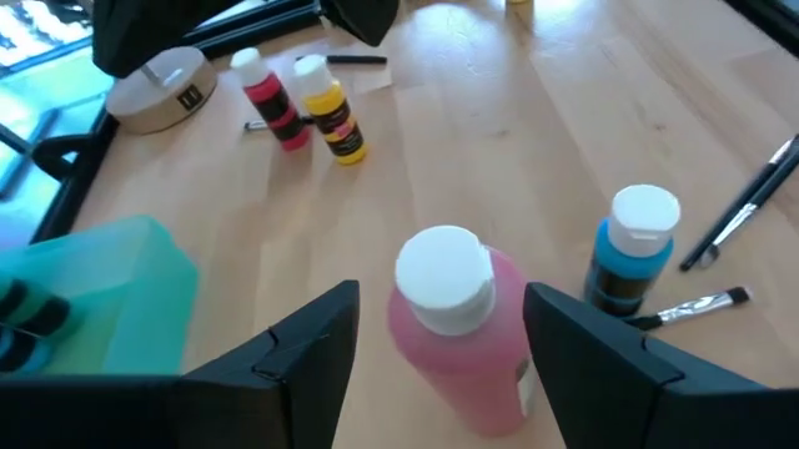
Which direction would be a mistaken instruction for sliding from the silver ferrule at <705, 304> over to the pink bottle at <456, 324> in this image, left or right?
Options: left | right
right
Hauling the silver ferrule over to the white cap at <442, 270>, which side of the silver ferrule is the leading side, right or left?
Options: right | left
left
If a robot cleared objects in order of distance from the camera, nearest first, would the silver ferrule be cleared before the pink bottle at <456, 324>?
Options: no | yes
no
